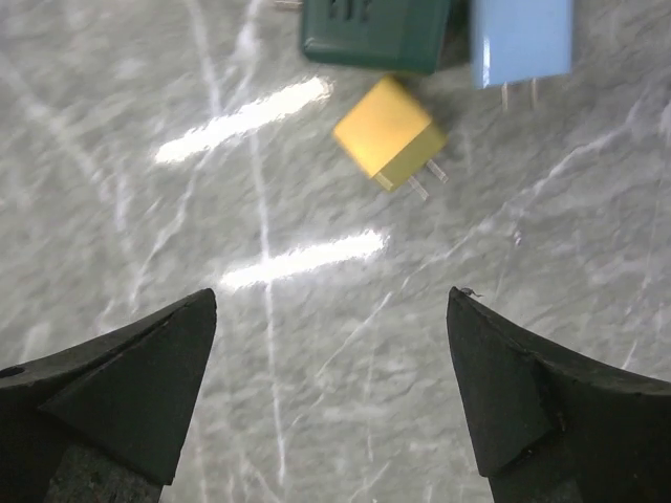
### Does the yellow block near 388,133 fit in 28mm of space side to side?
No

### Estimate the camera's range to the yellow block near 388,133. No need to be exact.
201mm

